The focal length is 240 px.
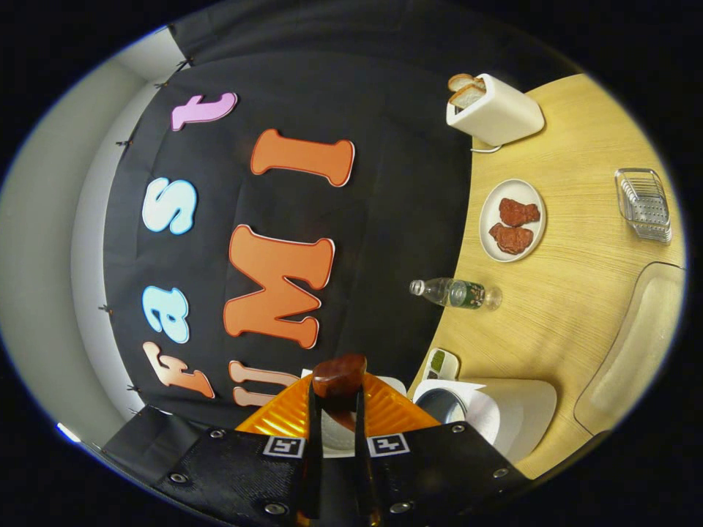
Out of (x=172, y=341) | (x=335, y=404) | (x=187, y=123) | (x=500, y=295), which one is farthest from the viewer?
(x=172, y=341)

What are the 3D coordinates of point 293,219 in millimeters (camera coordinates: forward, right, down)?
(614, -157, -137)

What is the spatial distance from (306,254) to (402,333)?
413mm

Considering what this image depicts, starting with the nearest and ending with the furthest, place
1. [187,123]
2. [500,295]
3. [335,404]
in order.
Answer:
[335,404] < [500,295] < [187,123]

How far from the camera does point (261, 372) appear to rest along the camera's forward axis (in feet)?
2.239

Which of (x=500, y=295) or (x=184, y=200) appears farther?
(x=184, y=200)

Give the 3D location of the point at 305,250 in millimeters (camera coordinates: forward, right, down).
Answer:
(629, -124, -40)

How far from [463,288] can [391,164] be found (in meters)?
0.439

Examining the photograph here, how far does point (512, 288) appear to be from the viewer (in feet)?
1.385

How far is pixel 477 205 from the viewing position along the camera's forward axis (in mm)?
591

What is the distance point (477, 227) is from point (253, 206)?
2.074 feet

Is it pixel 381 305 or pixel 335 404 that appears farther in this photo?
pixel 381 305

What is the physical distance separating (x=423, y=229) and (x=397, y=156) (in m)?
0.260

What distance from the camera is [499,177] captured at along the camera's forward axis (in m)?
0.477

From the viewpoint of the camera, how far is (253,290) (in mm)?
627

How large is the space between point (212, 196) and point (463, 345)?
86.2 centimetres

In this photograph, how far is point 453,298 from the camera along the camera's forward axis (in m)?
0.432

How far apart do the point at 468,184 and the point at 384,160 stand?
28.9cm

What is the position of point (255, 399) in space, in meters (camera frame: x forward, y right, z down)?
(0.710, -0.363, 0.599)

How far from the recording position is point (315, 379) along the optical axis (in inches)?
4.20

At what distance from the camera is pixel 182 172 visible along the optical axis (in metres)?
0.544

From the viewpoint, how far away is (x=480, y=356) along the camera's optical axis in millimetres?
475
